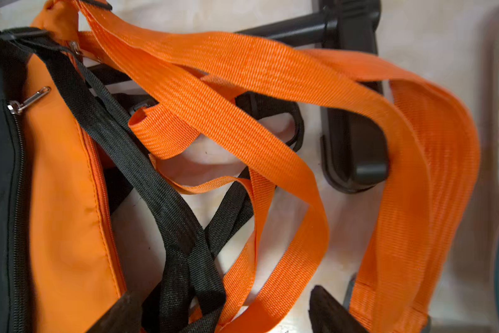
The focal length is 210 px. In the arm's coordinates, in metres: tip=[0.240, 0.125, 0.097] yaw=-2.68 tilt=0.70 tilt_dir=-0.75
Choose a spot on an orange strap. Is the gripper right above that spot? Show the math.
Orange strap: at (330, 69)
Spot straight below the gripper: (252, 269)
Error right in the picture ≈ 0.053 m
Error up in the picture ≈ 0.107 m
Picture right, in the arm's axes = (cos(yaw), sin(yaw)) = (cos(-2.68), sin(-2.68)) = (-0.895, -0.445)
Picture up, in the arm's axes = (-sin(yaw), cos(yaw)) = (0.445, -0.895)
Move = error right · picture right + error up · picture up = 0.053 · (-0.895, -0.445) + 0.107 · (0.445, -0.895) = (0.000, -0.119) m
Target = tip + move = (0.240, 0.125) + (0.000, -0.119) = (0.240, 0.006) m
Distance to move = √(0.000² + (-0.119)²) = 0.119 m
Lined up (within 0.02 m)? 0.119 ≥ 0.02, so no
